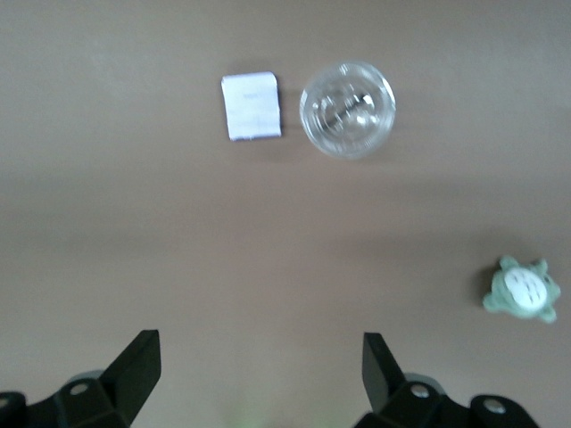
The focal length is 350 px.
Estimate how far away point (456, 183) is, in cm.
52.2
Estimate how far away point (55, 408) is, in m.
0.099
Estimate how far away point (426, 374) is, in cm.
61.7
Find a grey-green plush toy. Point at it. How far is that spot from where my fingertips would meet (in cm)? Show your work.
Where the fingertips would meet: pixel (265, 341), depth ≈ 16.4 cm
Grey-green plush toy: pixel (524, 292), depth ≈ 50.2 cm
Forward = object depth - fingertip depth = 50.2 - 16.4 = 33.8 cm
Right of the fingertips ≈ 35.8 cm
Down from the fingertips ≈ 5.3 cm
Total distance = √(forward² + right² + down²) = √(33.8² + 35.8² + 5.3²) = 49.5 cm
